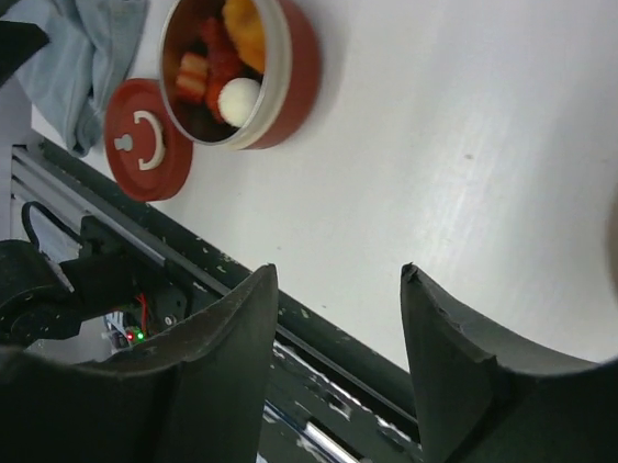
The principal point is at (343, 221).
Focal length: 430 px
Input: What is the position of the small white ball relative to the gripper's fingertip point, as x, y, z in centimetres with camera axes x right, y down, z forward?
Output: -6.5, -9.4, 12.0
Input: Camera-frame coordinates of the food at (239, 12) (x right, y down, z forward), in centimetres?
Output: -6.7, -13.6, 27.5
